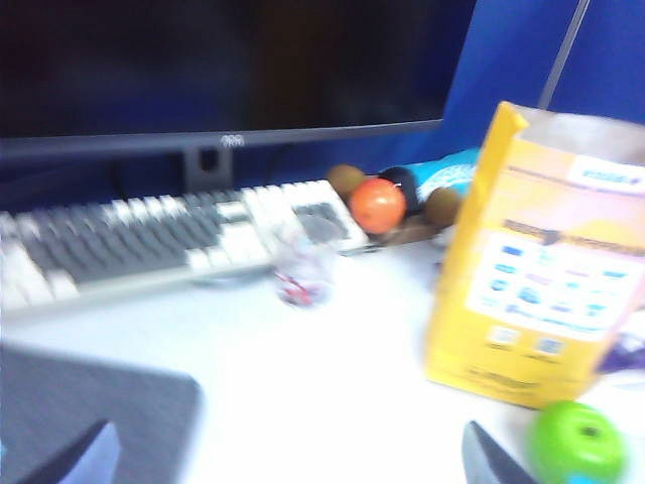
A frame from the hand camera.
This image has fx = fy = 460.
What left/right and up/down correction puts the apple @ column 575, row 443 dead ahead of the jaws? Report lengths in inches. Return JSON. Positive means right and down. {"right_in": 8.2, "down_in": 9.7}
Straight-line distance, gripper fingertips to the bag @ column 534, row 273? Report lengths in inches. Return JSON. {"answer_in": 13.3}
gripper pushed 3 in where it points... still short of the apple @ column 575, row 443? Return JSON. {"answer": true}
